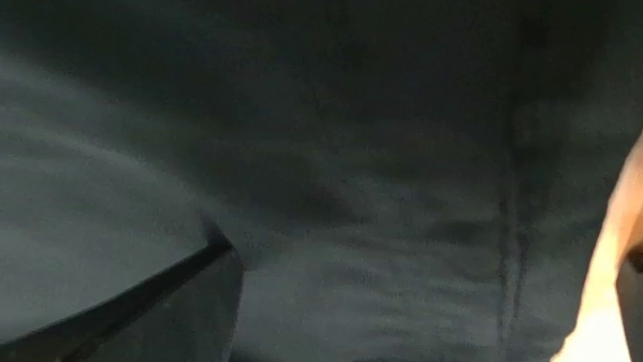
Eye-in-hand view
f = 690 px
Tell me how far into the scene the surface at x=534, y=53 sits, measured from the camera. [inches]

3.7 in

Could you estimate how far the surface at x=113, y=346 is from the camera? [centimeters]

9.8 cm

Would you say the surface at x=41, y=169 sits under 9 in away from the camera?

Yes

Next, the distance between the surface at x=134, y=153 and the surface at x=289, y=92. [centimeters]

3.6 cm

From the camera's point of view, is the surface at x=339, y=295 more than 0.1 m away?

Yes

